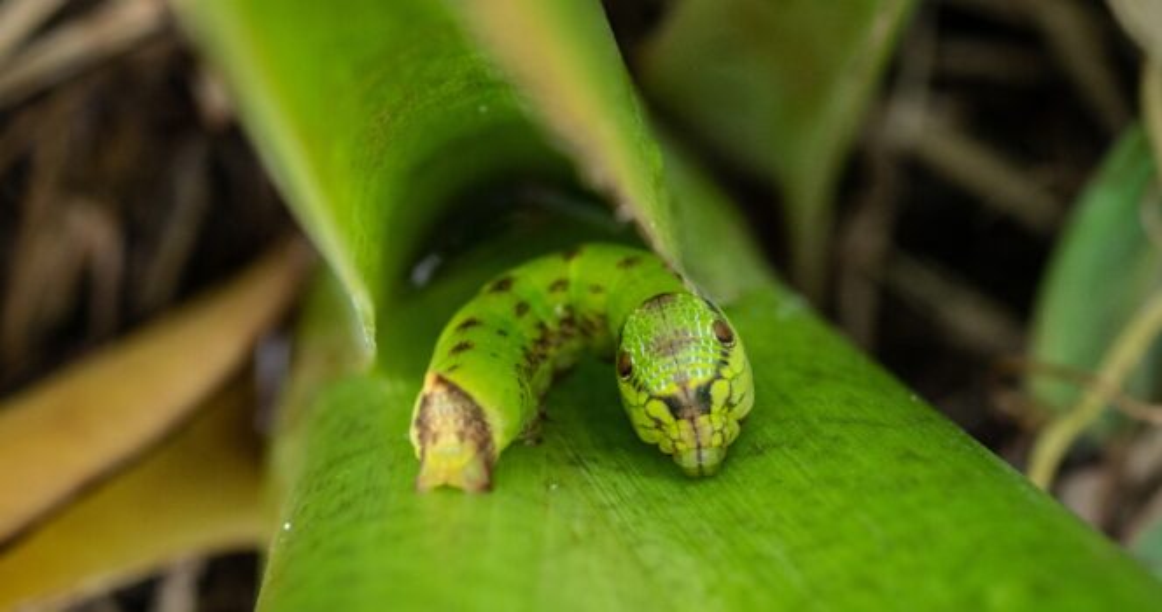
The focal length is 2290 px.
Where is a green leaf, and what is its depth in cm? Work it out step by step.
Location: (1099, 273)
Endpoints: (1061, 406), (1141, 130)
Size in the image = sqrt((1141 - 1061)^2 + (406 - 130)^2) = 287 px
Physical size: about 4.5 cm
Depth = focal length * physical size / size in the image = 2290 * 4.5 / 287 = 35.9 cm
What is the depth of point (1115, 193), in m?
0.354
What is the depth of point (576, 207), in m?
0.329
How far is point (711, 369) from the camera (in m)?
0.268
